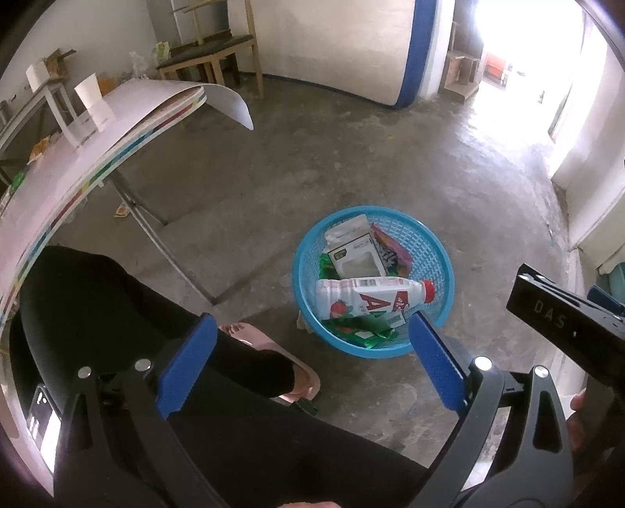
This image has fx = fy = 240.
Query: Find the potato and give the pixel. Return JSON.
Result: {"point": null}
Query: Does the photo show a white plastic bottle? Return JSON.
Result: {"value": true}
